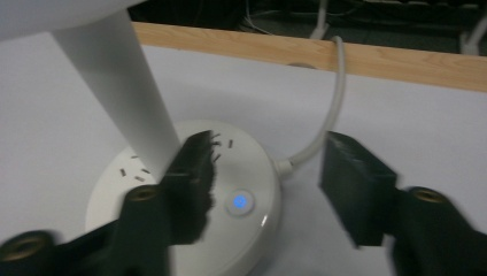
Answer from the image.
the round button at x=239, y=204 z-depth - 14 cm
